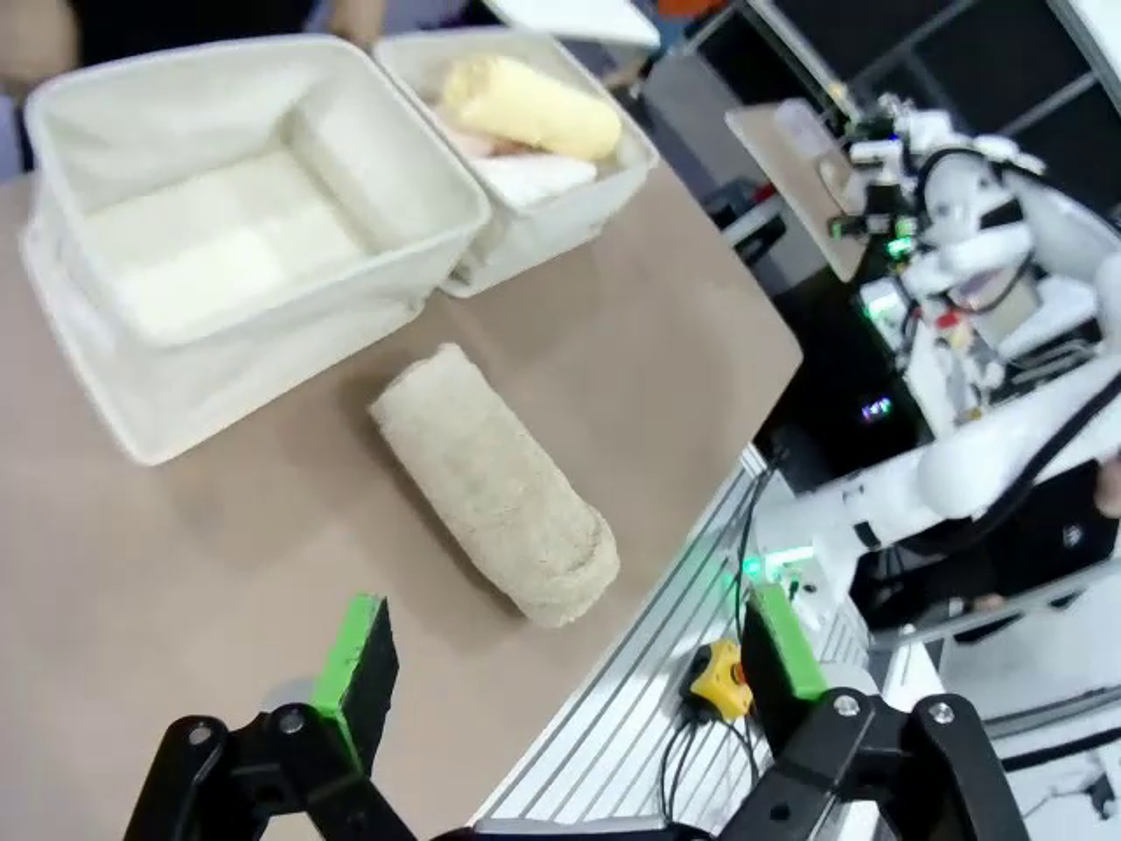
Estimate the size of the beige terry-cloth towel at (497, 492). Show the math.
True size ≈ 20.3 cm
Opposite edges: (399, 375), (591, 603)
Size in pixels = √((591 − 399)² + (603 − 375)²) = 298 px
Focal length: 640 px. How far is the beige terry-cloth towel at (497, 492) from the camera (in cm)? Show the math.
Depth = focal length × true size / size in pixels = 640 × 20.3 / 298 = 43.6 cm
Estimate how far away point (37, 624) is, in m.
0.265
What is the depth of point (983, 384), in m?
2.297
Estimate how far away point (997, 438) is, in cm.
63.3
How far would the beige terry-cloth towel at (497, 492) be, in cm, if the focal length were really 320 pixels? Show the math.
Depth = focal length × true size / size in pixels = 320 × 20.3 / 298 = 21.8 cm
